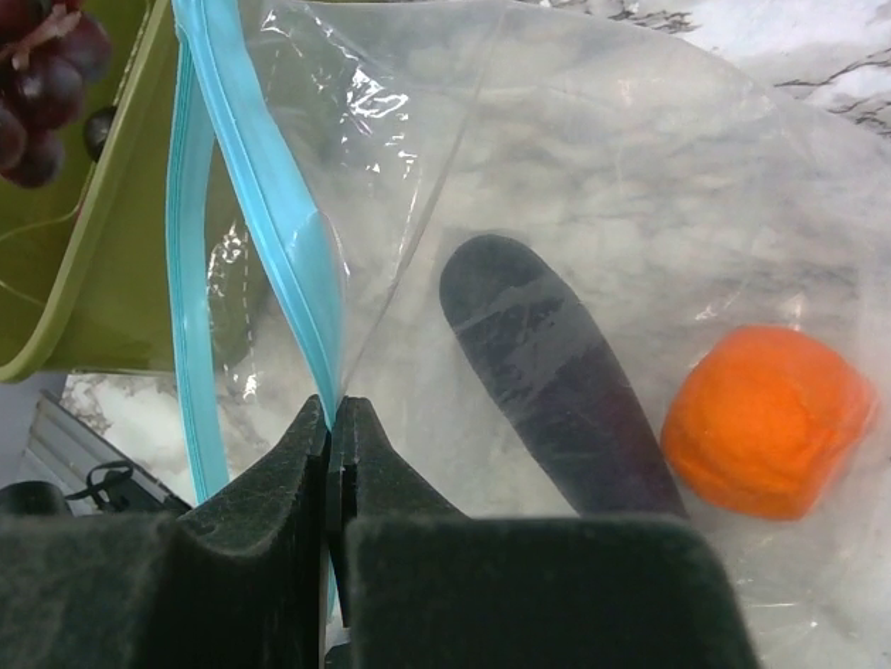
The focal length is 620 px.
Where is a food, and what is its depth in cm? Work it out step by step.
Pixel: (774, 407)
Opposite edges: (709, 500), (820, 343)
Apparent span = √((820 - 709)² + (500 - 343)²) = 192 px
Physical span ≈ 7.4 cm
Distance = focal length · physical span / apparent span = 620 · 7.4 / 192 = 23.9 cm
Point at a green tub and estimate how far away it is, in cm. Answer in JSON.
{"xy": [26, 235], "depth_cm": 55.2}
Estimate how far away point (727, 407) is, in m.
0.238
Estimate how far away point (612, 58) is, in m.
0.331
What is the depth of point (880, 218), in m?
0.247
